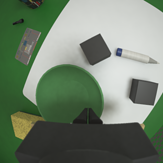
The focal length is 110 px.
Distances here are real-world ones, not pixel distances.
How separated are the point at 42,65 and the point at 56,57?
3.8 centimetres

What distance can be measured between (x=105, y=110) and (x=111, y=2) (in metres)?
0.230

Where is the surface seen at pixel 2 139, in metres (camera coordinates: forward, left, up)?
(0.307, 0.319, -0.227)

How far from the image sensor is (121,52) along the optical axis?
0.178 metres

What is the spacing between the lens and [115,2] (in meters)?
0.182

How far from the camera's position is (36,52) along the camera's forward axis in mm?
231

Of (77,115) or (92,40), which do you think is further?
(77,115)

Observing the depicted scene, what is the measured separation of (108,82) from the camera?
0.203 meters

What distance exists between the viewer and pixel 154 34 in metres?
0.172

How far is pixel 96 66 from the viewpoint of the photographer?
0.674 ft

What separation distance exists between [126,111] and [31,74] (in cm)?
22.7

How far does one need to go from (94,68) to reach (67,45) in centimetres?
7.3

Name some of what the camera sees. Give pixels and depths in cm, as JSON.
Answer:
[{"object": "card", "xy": [27, 45], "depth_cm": 23.4}, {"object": "marker", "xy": [135, 56], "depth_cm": 17.3}, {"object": "bolt", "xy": [18, 22], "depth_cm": 22.7}, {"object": "cube", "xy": [96, 49], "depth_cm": 16.5}, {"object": "block", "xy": [143, 92], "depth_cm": 15.4}, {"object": "bowl", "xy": [67, 94], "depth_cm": 21.9}]

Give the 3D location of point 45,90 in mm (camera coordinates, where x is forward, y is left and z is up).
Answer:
(212, 72, -19)

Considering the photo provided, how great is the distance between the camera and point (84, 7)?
0.197 m

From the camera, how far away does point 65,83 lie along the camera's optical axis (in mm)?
218

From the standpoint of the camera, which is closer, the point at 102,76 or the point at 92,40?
the point at 92,40
